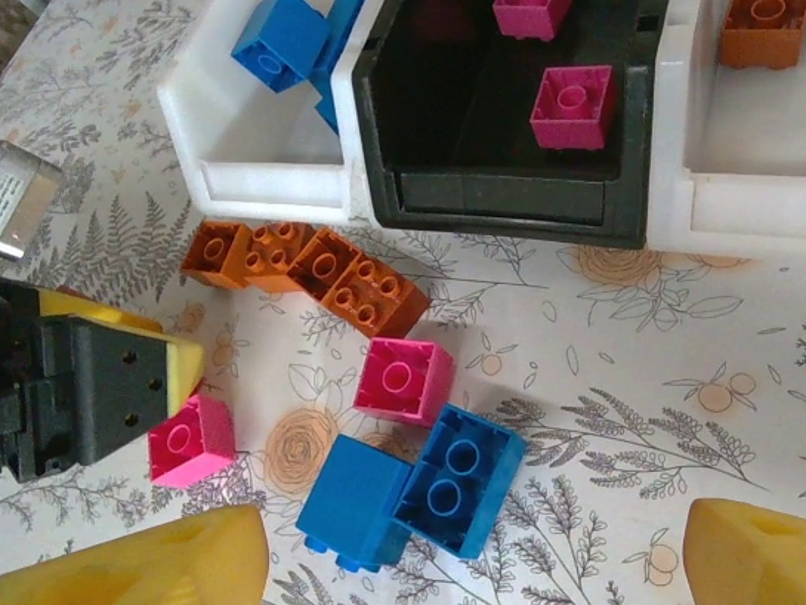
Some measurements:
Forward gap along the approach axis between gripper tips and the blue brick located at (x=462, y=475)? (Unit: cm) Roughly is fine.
Something like 10cm.
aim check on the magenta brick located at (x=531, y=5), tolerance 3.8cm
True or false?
False.
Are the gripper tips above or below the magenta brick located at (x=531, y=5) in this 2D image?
The gripper tips appear below the magenta brick located at (x=531, y=5) in the 2D image.
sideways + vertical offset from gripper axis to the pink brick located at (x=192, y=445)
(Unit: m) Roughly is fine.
Go 0.13m to the left and 0.10m down.
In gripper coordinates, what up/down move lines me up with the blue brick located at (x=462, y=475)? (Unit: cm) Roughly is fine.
It's 7cm down in the gripper's frame.
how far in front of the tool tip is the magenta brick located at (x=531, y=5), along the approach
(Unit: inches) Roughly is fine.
Estimated 10in.
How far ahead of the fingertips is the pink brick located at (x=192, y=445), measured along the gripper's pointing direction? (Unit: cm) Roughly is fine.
Around 14cm to go.
